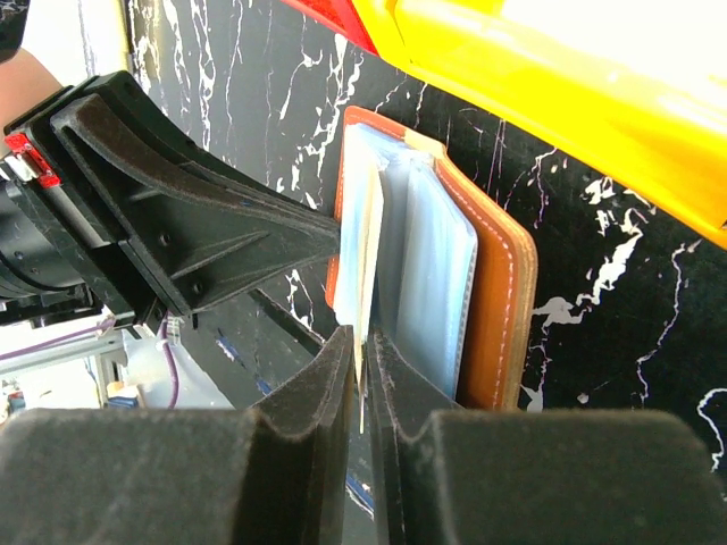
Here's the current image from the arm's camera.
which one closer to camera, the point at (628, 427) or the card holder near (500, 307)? The point at (628, 427)
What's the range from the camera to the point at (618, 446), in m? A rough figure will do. Approximately 0.03 m
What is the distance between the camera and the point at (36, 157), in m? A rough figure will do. Approximately 0.15 m
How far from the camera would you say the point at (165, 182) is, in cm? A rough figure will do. Approximately 18 cm
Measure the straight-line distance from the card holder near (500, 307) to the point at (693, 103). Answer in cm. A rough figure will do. Approximately 6 cm
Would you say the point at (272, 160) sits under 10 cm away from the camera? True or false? False
